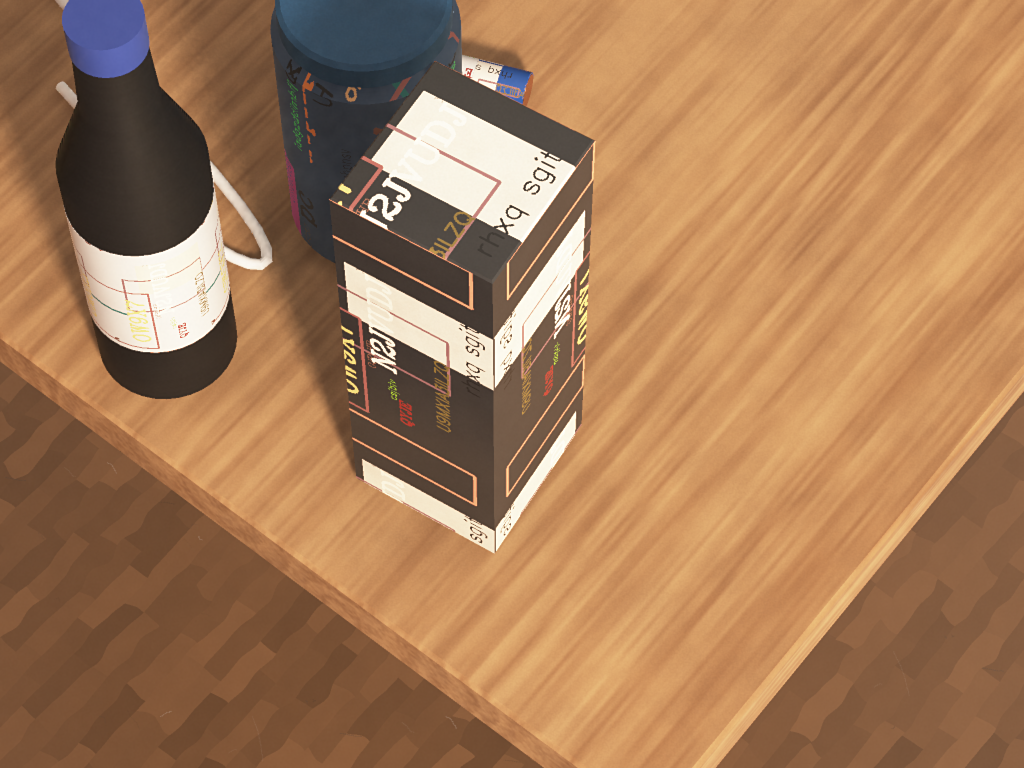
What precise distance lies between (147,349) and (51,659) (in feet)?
3.073

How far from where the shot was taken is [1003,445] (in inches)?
85.52

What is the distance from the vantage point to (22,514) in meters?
2.141

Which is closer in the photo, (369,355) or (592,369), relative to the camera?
(369,355)

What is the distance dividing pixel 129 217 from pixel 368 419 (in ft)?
0.423

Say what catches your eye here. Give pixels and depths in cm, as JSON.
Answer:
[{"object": "bottle", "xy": [142, 211], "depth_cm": 110.3}]

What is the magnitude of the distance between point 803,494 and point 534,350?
0.169 meters

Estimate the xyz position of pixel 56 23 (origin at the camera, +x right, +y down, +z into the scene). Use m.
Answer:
(-0.211, -0.167, 1.325)

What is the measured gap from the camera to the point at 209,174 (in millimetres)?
1126

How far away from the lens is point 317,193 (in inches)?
47.68

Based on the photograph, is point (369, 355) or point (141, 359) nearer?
point (369, 355)

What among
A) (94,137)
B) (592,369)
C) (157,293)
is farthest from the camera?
(592,369)

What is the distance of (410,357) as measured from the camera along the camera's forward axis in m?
1.087

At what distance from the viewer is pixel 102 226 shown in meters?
1.111

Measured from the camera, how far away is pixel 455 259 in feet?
3.306

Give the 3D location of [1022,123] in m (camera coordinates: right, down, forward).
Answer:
(0.232, -0.118, 1.299)

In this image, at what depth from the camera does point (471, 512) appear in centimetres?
117.0

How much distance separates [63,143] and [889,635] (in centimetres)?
111.8
